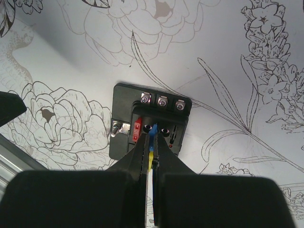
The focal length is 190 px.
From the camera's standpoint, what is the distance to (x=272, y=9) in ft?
0.414

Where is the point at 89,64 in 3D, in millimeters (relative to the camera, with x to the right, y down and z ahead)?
(-57, -45, 165)

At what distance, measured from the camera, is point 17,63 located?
0.176m

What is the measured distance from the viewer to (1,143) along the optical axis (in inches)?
9.28

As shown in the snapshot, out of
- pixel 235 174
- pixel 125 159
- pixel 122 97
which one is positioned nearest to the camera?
pixel 125 159

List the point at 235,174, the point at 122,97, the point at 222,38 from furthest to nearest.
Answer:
the point at 235,174
the point at 122,97
the point at 222,38

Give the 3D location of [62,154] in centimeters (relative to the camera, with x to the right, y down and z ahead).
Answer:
(-10.8, 4.6, 22.0)

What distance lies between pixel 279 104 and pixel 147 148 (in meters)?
0.121

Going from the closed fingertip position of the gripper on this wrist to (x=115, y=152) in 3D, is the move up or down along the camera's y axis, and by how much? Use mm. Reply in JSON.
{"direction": "down", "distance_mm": 20}

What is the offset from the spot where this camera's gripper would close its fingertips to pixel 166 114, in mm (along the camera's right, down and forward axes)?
(17, -19, 11)

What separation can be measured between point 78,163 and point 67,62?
12.0 centimetres

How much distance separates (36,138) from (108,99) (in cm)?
10.9

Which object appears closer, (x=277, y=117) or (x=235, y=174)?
(x=277, y=117)

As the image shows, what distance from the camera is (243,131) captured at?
0.169 meters

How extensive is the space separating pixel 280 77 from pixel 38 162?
279mm

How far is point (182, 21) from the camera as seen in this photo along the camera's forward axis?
138mm

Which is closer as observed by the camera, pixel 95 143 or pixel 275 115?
pixel 275 115

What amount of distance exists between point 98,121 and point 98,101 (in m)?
0.022

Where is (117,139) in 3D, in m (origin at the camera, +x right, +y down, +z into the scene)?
(-0.035, 0.024, 0.183)

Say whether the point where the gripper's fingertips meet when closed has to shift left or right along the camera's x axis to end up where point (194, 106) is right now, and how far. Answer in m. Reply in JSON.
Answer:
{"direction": "right", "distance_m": 0.043}

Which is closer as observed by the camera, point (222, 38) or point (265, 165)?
point (222, 38)

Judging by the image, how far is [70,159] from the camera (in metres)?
0.222

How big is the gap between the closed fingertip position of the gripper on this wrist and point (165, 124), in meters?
0.020

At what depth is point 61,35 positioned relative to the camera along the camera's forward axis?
0.518ft

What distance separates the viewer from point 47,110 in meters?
0.195

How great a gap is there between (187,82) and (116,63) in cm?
6.3

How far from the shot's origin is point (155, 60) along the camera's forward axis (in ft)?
0.507
